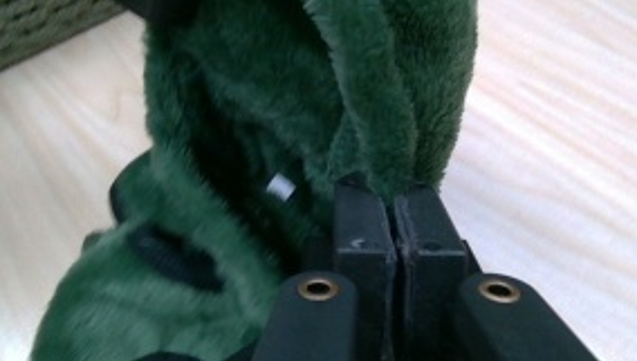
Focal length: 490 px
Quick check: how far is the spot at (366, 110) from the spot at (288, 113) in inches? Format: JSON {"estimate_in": 1.5}
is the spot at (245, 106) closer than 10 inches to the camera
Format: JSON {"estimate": true}
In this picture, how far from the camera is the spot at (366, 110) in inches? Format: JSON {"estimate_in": 3.5}
